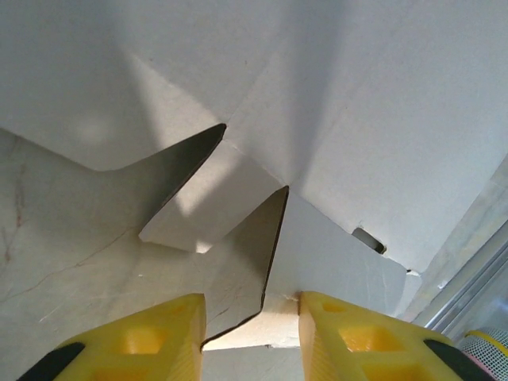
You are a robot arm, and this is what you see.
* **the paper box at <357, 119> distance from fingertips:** 71 mm
